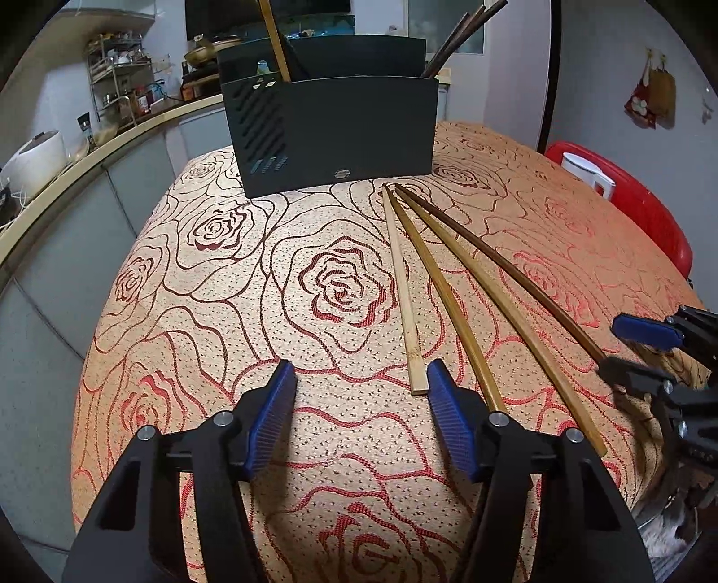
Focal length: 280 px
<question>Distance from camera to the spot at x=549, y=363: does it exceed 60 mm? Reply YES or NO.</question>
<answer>YES</answer>
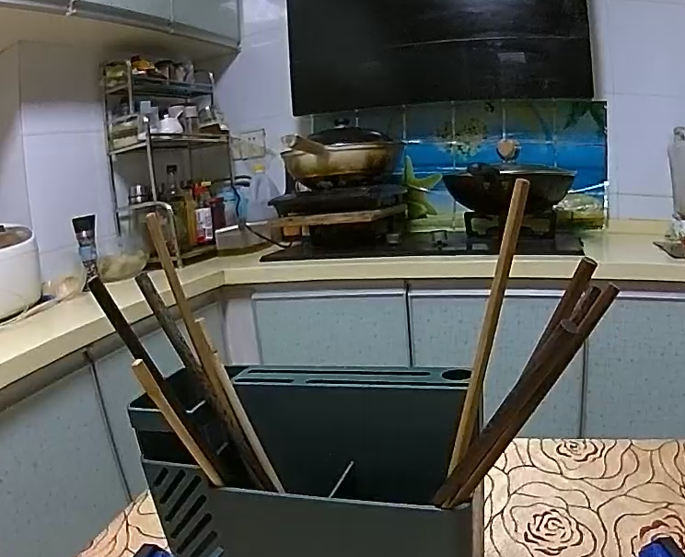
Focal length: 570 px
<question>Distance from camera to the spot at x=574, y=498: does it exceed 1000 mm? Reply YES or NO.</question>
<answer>NO</answer>
